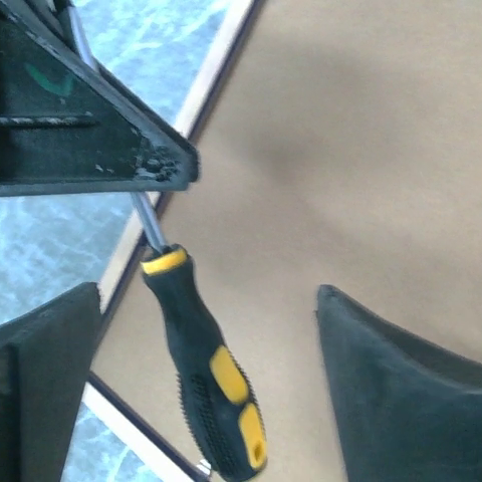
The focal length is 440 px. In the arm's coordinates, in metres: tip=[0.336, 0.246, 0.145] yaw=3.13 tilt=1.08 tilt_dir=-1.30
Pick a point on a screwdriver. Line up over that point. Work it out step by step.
Screwdriver: at (217, 392)
Going straight down, the gripper lands at: (311, 297)
Offset right in the picture ≈ -0.008 m
Offset up in the picture ≈ -0.037 m
Picture right, in the arm's axes = (cos(yaw), sin(yaw)) = (cos(3.13), sin(3.13)) = (-1.000, 0.012)
Picture up, in the arm's axes = (-sin(yaw), cos(yaw)) = (-0.012, -1.000)
Move = offset right × picture right + offset up × picture up = -0.008 × (-1.000, 0.012) + (-0.037) × (-0.012, -1.000) = (0.008, 0.037) m
Target = tip + move = (0.336, 0.246) + (0.008, 0.037) = (0.344, 0.283) m
Distance to move = √(0.008² + 0.037²) = 0.038 m
Lined up to begin with (within 0.02 m)? 0.038 ≥ 0.02, so no
